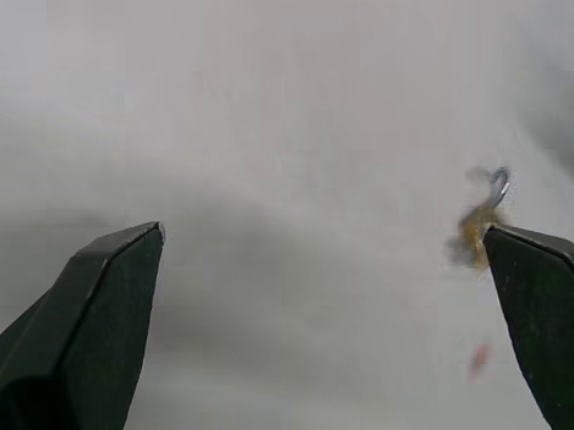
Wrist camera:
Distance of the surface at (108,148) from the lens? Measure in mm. 124 millimetres
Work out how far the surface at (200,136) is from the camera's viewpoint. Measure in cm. 14.2 centimetres
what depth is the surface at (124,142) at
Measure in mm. 127 millimetres
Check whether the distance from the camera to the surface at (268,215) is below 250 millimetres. yes
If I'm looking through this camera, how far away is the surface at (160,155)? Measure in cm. 13.3 centimetres
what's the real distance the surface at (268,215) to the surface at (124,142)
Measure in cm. 4.9 centimetres
